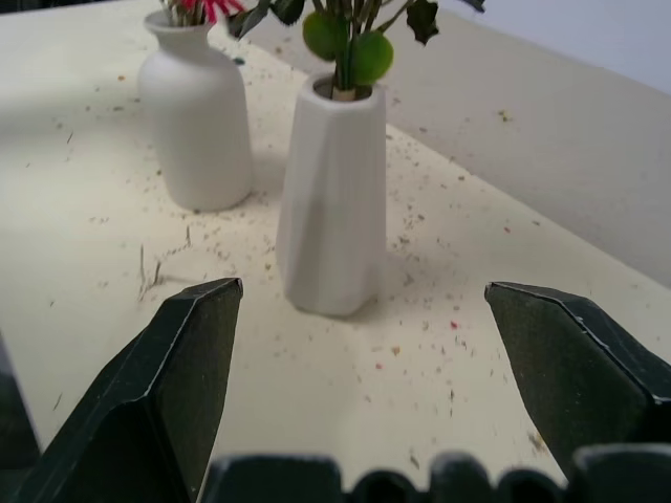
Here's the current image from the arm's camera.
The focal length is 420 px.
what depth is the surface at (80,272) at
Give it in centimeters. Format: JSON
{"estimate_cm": 29.1}

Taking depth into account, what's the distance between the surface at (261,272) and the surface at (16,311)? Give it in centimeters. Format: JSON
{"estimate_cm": 15.9}

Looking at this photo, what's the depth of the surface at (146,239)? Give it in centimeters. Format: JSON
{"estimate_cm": 31.8}

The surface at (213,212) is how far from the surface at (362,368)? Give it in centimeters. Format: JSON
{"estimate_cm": 18.1}

